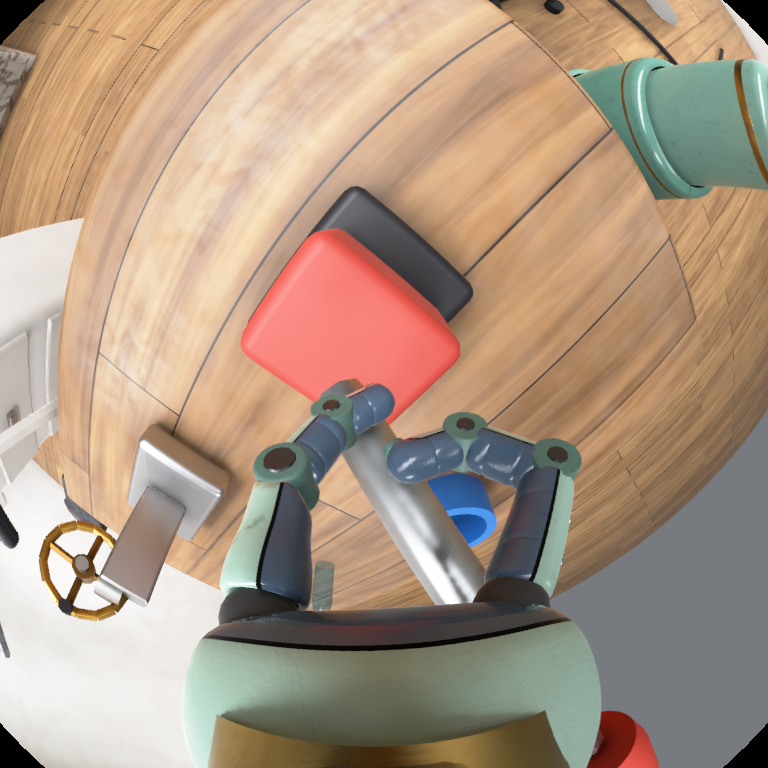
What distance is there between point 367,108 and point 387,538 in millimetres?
488

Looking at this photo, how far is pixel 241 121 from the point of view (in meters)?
0.16

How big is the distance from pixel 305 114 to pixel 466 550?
0.893 feet

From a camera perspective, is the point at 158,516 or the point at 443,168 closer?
the point at 443,168

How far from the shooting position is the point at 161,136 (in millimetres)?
149

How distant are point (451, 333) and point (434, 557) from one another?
112 millimetres

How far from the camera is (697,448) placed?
1.57m

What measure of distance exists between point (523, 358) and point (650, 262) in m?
0.18

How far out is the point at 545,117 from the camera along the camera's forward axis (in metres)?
0.16

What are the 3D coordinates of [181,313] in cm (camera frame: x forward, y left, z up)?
(23.3, 18.3, 6.4)

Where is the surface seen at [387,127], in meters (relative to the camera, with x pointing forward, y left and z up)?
(0.169, -0.003, 0.185)

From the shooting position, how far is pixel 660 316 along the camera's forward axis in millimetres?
244

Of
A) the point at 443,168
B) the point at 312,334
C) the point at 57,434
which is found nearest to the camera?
the point at 312,334

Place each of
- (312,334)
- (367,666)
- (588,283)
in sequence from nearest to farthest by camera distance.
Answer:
(367,666), (312,334), (588,283)

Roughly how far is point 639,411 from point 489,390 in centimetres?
24.2

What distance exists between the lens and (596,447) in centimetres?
33.6

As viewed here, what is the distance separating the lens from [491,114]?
161 mm

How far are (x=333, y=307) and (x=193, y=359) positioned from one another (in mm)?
197

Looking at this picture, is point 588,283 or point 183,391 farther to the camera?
point 183,391

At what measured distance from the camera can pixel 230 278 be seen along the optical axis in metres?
0.22

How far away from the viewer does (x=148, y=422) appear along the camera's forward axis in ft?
0.96

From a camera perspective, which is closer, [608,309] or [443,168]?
[443,168]

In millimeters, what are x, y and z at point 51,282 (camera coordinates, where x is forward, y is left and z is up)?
(429, 862, 263)
